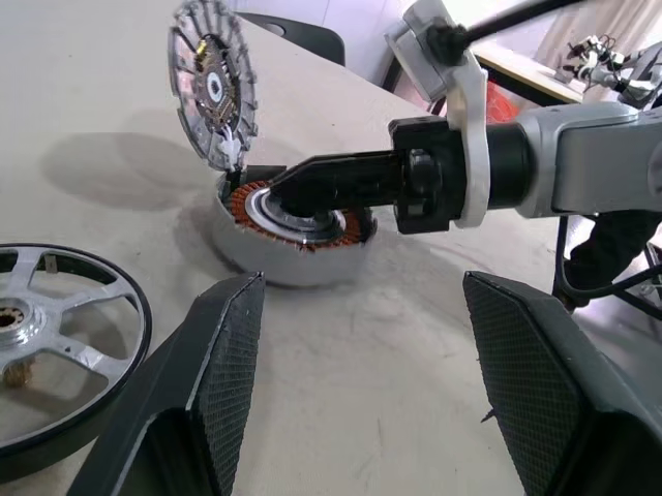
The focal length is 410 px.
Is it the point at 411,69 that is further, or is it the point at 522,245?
the point at 522,245

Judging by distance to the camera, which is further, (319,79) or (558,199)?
(319,79)

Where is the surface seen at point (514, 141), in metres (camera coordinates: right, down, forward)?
(0.092, -0.055, 0.211)

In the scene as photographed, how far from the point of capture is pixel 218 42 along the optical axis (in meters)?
0.202

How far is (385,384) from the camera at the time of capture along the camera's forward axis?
194 mm

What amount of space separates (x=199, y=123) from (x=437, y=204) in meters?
0.122

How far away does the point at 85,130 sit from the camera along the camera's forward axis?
277 millimetres

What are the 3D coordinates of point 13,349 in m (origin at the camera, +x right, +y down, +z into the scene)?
(-0.097, 0.031, 0.122)

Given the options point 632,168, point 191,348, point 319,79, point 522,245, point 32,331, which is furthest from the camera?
point 319,79

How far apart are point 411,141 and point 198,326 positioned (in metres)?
0.165

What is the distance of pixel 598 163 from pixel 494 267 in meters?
0.127

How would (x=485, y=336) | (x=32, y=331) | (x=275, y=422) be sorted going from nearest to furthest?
(x=485, y=336) < (x=32, y=331) < (x=275, y=422)

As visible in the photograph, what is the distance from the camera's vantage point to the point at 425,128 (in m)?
0.207

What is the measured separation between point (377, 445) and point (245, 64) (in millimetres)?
200

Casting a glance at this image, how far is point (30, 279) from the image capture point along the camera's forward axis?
0.476 ft

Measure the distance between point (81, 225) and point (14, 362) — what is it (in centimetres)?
10.5

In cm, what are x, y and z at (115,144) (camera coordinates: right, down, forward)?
(-15.0, -7.1, 27.7)

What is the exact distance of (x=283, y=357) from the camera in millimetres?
188

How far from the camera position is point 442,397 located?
20.0cm

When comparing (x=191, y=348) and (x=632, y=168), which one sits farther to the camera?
(x=632, y=168)

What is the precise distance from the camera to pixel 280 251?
0.212m

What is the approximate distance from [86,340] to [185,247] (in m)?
0.075

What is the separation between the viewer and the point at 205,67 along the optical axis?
19.2 centimetres
